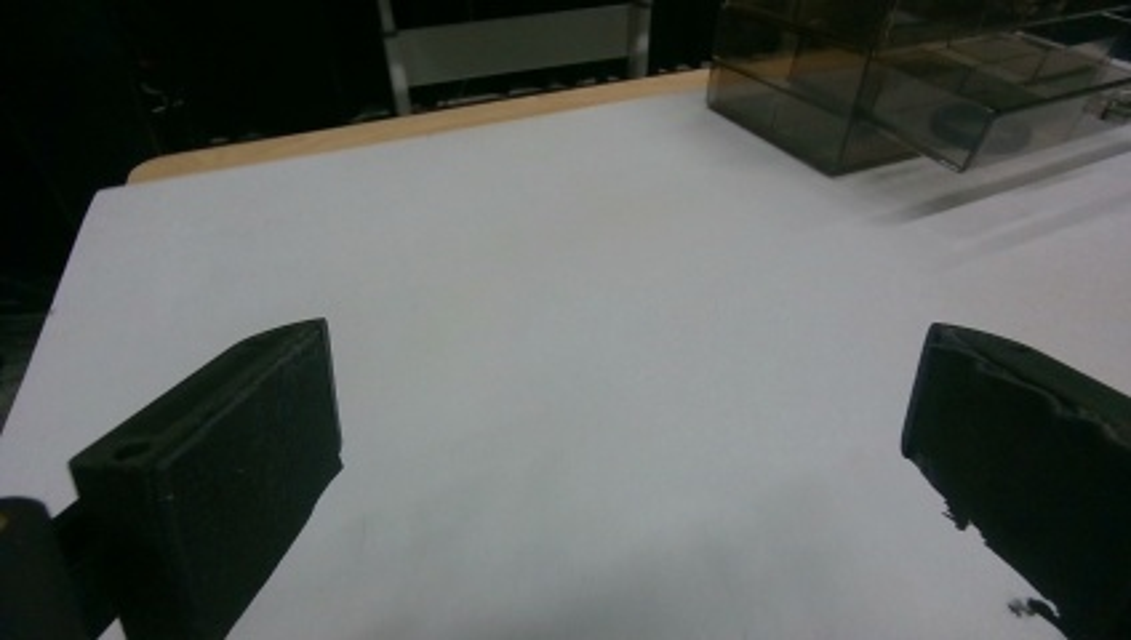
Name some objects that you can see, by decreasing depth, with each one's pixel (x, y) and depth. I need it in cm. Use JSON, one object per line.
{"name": "gray metal frame", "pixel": [556, 38], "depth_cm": 150.4}
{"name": "transparent acrylic drawer box", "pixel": [841, 86], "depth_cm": 32.0}

